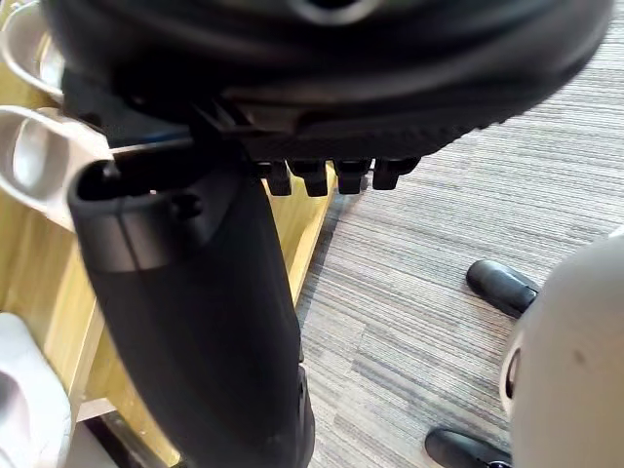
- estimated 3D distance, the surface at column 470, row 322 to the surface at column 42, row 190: 63.2 cm
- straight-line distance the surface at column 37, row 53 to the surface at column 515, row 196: 71.2 cm
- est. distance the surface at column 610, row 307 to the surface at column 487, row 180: 47.6 cm
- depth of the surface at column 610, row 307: 13.6 cm
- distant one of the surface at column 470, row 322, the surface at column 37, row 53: The surface at column 470, row 322
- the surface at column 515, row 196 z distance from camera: 52.7 cm
